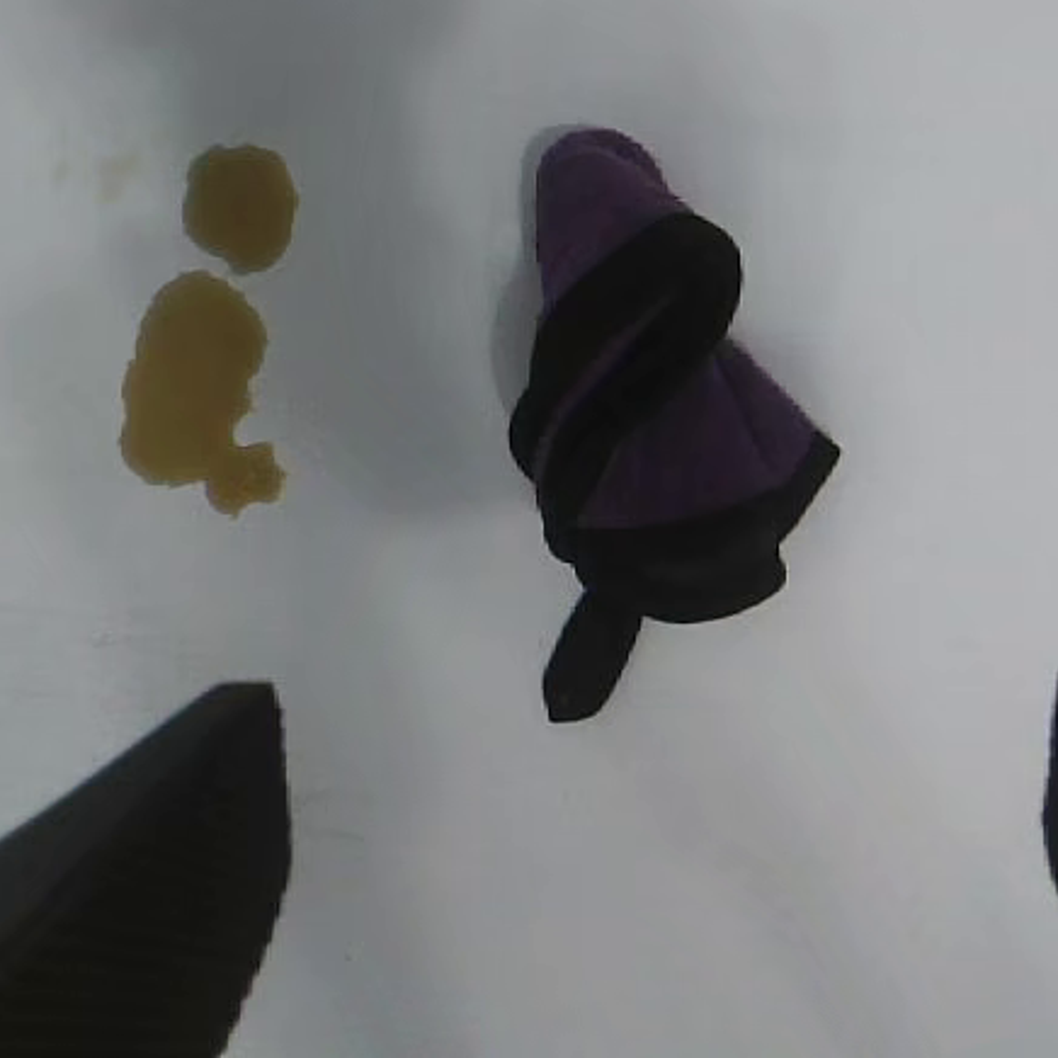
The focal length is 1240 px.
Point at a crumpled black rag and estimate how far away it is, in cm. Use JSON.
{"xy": [649, 440], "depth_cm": 25.1}
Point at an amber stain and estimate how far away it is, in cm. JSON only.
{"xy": [200, 367], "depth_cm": 31.4}
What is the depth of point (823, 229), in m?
0.275
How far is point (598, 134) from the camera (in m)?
0.283
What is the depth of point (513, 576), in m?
0.302
